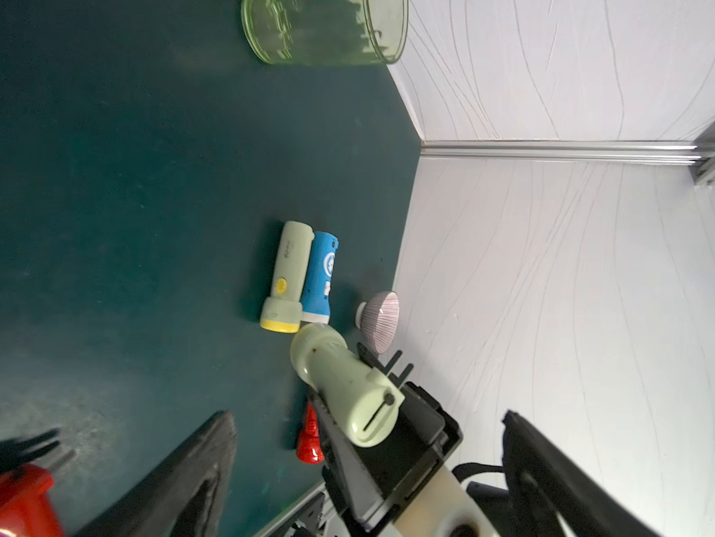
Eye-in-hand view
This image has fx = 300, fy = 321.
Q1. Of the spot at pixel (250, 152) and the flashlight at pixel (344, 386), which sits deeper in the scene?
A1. The spot at pixel (250, 152).

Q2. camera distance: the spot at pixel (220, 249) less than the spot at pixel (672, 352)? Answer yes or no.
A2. Yes.

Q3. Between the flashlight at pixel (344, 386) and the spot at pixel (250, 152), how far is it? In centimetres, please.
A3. 24.0 cm.

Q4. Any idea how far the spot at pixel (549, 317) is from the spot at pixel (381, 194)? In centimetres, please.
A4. 43.4 cm.

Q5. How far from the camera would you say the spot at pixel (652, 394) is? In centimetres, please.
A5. 53.9 cm.

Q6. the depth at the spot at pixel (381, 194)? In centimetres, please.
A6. 59.8 cm.

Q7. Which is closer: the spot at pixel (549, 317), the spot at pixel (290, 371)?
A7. The spot at pixel (290, 371).

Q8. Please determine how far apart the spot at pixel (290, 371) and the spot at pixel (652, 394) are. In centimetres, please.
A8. 65.5 cm.

